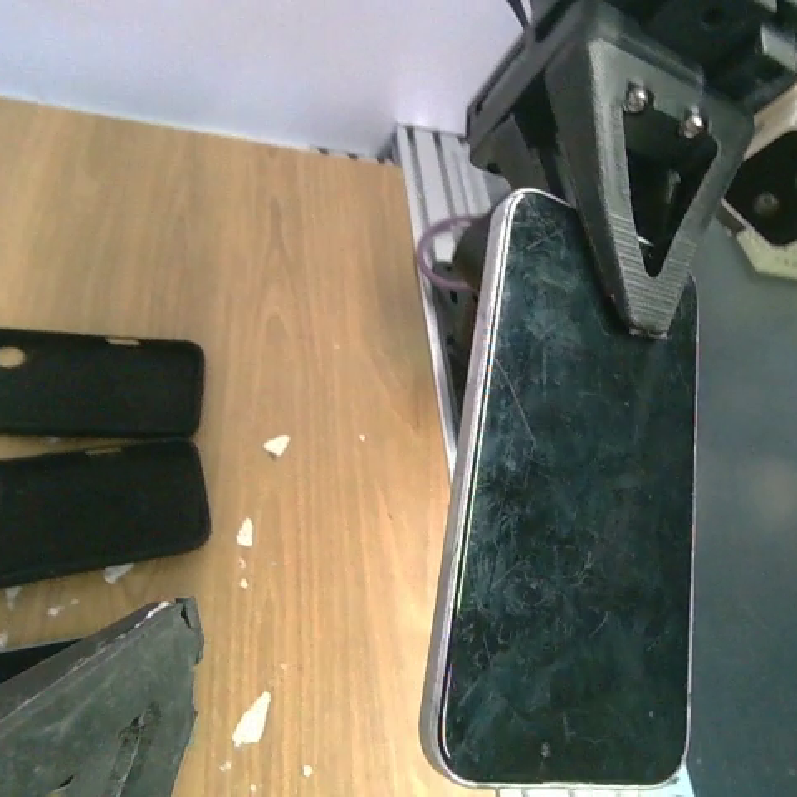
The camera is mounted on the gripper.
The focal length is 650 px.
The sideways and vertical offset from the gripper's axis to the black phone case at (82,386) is 269 millimetres left and 97 millimetres down.
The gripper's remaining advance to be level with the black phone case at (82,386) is 313 millimetres.
